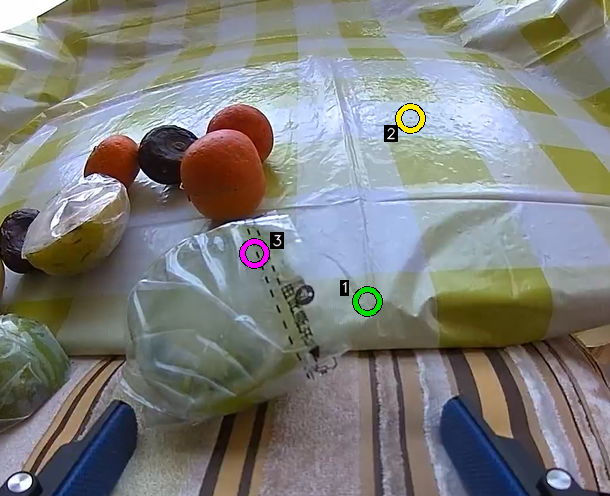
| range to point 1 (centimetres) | 14.1 |
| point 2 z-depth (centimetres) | 24.2 |
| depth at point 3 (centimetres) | 11.1 |
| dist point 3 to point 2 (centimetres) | 18.5 |
